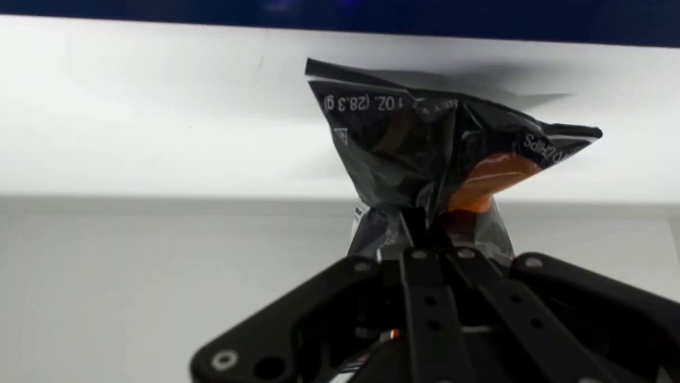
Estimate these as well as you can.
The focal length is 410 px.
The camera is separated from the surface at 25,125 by 234 millimetres.
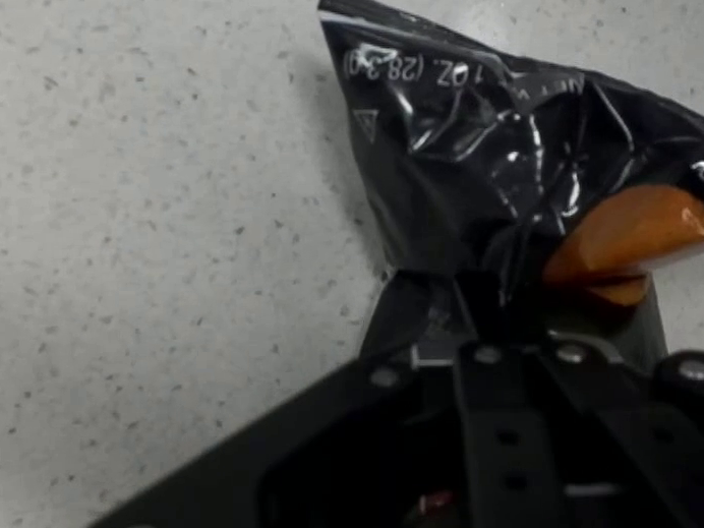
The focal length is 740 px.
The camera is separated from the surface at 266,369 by 220 millimetres.
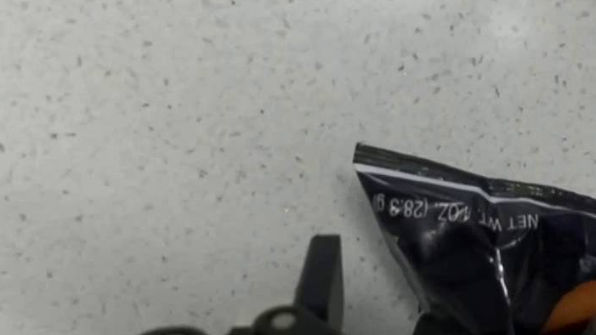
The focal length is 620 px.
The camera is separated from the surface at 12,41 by 254 millimetres.
